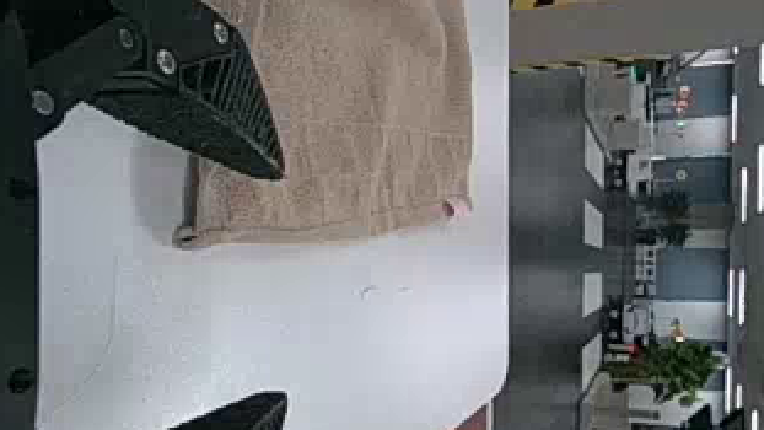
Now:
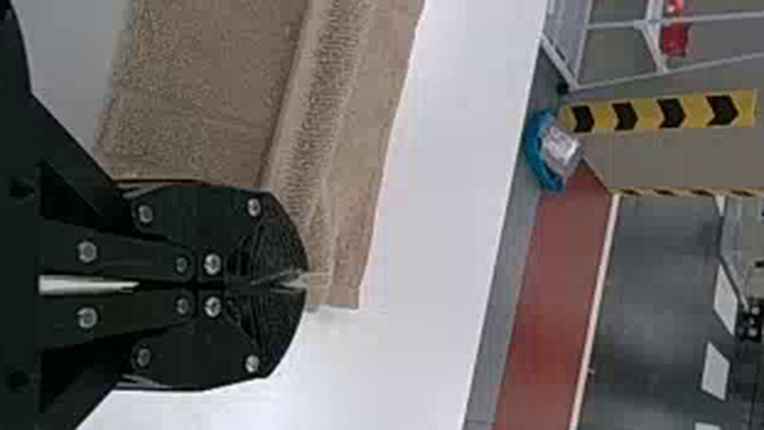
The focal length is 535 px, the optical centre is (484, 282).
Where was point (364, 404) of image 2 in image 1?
[463, 335]
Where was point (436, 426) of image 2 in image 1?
[494, 337]
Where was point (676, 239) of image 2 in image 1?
[547, 108]
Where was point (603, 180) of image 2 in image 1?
hidden
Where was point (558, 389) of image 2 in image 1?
hidden
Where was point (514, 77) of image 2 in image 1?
[498, 35]
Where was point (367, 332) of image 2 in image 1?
[457, 283]
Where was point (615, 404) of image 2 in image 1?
[519, 273]
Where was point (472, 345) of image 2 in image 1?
[503, 269]
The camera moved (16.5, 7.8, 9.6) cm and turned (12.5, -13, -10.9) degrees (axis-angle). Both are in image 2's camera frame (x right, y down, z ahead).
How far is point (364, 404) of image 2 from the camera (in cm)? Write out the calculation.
Same point in image 1: (463, 335)
Lens distortion: small
Corrected for the turn = (463, 335) rotated by (-12.5, 13, 10.9) degrees = (565, 466)
Shift in x = 565 − 364 = 201 px
Pixels from centre = 565 − 484 = 81 px
Depth = (focal length × move right − pixels from centre × move ahead) ÷ shift = (535 × 16.5 − 81 × 9.6) ÷ 201 = (8827.5 − 777.6) ÷ 201 = 8049.9 ÷ 201 = 40.0 cm
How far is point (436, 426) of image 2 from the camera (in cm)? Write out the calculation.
Same point in image 1: (494, 337)
Lens distortion: small
Corrected for the turn = (494, 337) rotated by (-12.5, 13, 10.9) degrees = (598, 476)
Shift in x = 598 − 436 = 162 px
Pixels from centre = 598 − 484 = 114 px
Depth = (focal length × move right − pixels from centre × move ahead) ÷ shift = (535 × 16.5 − 114 × 9.6) ÷ 162 = (8827.5 − 1094.4) ÷ 162 = 7733.1 ÷ 162 = 47.7 cm
